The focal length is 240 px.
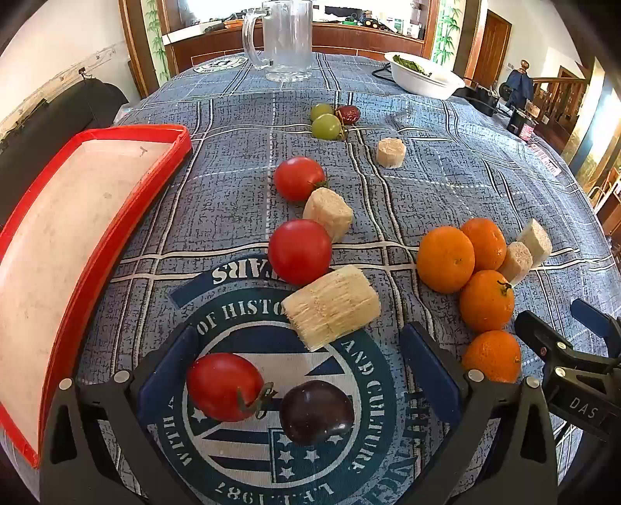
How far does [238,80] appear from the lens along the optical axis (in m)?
0.320

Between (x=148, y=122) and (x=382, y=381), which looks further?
(x=148, y=122)

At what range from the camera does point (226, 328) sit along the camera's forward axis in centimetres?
11.1

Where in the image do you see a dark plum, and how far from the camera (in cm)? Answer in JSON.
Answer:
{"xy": [316, 412], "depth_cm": 7.5}

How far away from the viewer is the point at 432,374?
0.073m

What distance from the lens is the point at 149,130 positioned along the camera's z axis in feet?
0.583

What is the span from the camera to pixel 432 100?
229mm

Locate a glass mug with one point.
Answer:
(287,39)

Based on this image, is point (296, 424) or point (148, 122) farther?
point (148, 122)

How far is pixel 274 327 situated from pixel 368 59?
2.055 ft

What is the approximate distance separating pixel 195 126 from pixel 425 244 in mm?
258

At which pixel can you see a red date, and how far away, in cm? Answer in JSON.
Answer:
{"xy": [348, 114], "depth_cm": 20.8}

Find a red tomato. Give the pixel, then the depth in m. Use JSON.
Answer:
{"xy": [225, 387], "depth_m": 0.077}

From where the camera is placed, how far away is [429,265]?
110 mm

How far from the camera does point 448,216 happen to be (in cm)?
14.9

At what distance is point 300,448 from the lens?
81mm

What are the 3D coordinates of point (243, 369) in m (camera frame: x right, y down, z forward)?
(-0.021, 0.044, 0.083)

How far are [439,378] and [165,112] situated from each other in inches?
13.35

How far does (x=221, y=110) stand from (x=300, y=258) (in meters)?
0.221

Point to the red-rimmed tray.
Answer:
(78,233)

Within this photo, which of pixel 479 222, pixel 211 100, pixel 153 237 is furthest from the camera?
pixel 211 100

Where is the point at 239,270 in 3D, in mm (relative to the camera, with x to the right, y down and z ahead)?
(-32, 8, 127)
